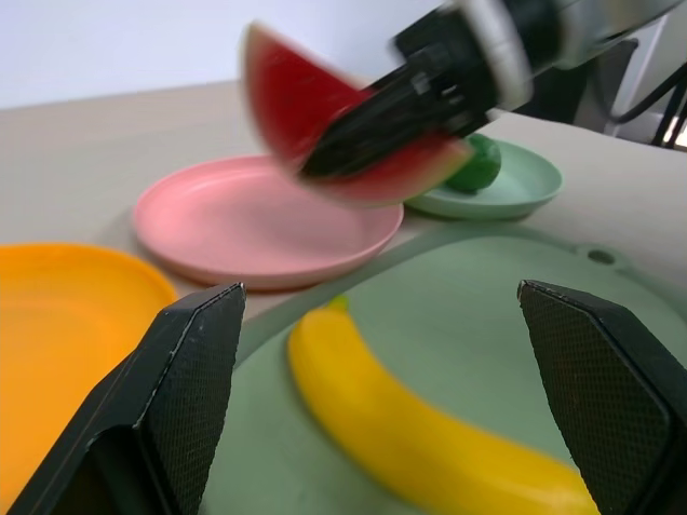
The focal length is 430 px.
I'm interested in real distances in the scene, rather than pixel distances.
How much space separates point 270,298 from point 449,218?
183 mm

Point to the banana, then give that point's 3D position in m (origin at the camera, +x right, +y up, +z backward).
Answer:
(420, 431), at (0.029, -0.066, -0.161)

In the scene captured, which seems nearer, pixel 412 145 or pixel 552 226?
pixel 412 145

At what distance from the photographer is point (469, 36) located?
0.188 m

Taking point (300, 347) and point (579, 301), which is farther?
point (300, 347)

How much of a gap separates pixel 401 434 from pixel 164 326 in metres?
0.116

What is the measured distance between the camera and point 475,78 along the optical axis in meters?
0.190

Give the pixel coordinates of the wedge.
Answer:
(302, 100)

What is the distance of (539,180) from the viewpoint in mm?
425

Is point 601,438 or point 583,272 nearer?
point 601,438

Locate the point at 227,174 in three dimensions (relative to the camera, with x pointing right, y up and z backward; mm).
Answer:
(-112, 80, -411)

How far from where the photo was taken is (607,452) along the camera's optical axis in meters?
0.067

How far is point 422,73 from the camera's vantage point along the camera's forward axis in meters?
0.196

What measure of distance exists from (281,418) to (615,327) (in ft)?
0.500

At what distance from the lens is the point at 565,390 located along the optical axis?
81mm

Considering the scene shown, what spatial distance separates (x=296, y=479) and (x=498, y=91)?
187 mm

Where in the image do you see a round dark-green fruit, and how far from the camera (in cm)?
(480, 164), 38.6 cm

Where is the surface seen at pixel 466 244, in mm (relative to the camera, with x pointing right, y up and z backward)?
(95, 10, -332)

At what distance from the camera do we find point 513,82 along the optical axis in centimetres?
18.8

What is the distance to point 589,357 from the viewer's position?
0.239ft
